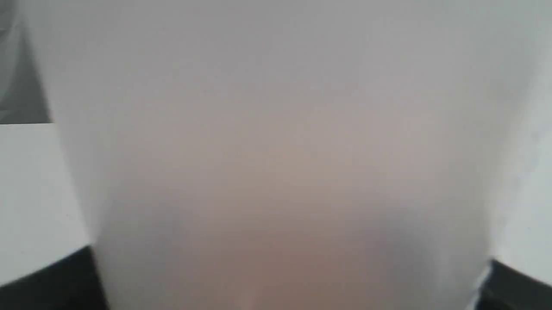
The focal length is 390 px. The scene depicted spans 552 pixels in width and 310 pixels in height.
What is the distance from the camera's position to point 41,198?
315 millimetres

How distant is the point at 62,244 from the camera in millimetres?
264

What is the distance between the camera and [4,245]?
26.3 centimetres

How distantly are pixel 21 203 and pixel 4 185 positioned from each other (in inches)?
1.63

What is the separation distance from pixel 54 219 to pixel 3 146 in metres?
0.174

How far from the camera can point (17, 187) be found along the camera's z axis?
33.1 cm

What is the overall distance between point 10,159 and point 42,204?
0.351ft

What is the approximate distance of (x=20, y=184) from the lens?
33.5cm

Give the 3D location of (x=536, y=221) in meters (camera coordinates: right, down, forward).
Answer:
(0.187, 0.055, 0.279)

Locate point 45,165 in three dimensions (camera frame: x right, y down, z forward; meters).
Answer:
(-0.217, 0.019, 0.365)

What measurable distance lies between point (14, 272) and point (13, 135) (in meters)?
0.246

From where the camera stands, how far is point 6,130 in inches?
17.40

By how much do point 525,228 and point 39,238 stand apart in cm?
34.0

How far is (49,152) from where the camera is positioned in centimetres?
39.0

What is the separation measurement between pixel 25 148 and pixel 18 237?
16.2 centimetres

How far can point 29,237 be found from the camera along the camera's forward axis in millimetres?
271

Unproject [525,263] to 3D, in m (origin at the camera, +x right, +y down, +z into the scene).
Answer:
(0.156, 0.074, 0.243)

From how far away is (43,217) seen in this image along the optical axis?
29.2cm
